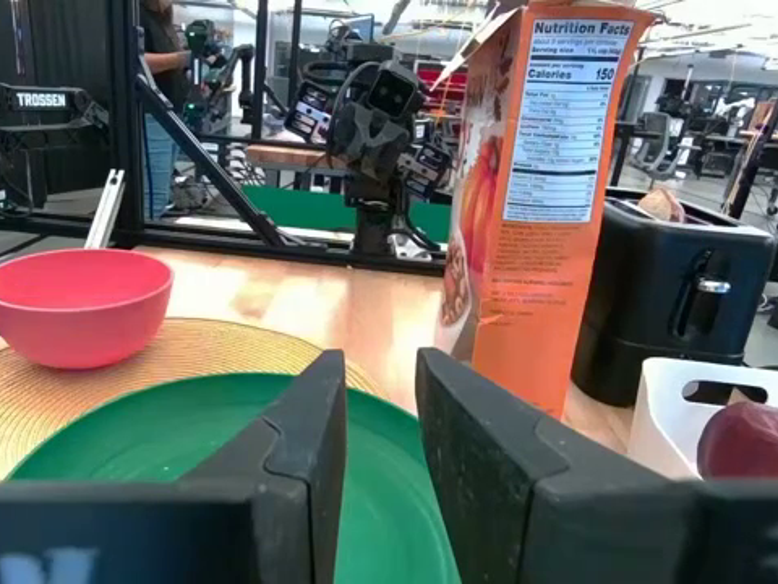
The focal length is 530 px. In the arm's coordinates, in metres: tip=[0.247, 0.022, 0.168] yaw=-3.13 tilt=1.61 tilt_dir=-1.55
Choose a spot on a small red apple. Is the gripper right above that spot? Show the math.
Small red apple: at (764, 442)
Where the gripper would land: below the image
Offset right in the image ≈ 0.253 m
Offset up in the image ≈ 0.158 m
Image right, in the arm's axes = (cos(yaw), sin(yaw)) = (cos(-3.13), sin(-3.13)) = (-1.000, -0.012)
Image up, in the arm's axes = (-sin(yaw), cos(yaw)) = (0.012, -1.000)
Move = offset right × image right + offset up × image up = 0.253 × (-1.000, -0.012) + 0.158 × (0.012, -1.000) = (-0.251, -0.161) m
Target = tip + move = (0.247, 0.022) + (-0.251, -0.161) = (-0.004, -0.139) m
Length of the move = √((-0.251)² + (-0.161)²) = 0.298 m
Lined up (within 0.02 m)? 0.298 ≥ 0.02, so no
